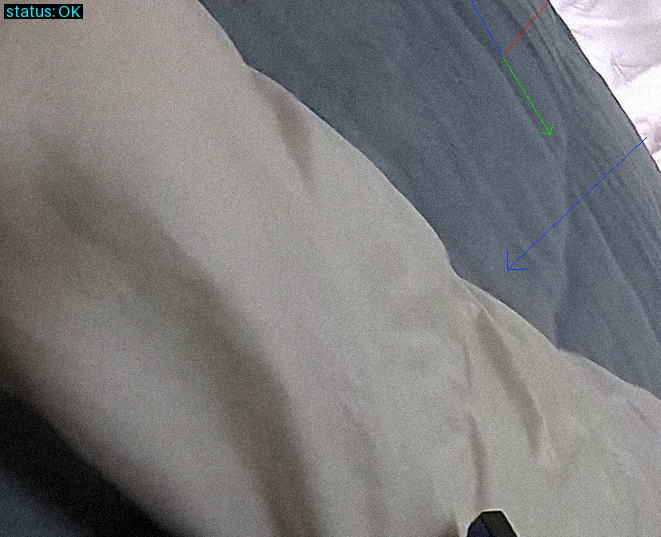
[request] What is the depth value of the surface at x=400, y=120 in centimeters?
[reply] 25.8
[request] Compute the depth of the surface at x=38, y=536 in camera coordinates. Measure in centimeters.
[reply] 9.4
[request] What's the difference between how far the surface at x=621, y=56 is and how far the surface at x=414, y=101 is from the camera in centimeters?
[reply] 77.5
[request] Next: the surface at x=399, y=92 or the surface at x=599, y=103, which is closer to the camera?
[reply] surface at x=399, y=92
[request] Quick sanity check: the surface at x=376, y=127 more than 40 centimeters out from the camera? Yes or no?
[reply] no
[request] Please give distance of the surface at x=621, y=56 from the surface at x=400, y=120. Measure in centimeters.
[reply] 106.5
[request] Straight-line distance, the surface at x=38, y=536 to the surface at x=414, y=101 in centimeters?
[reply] 25.1
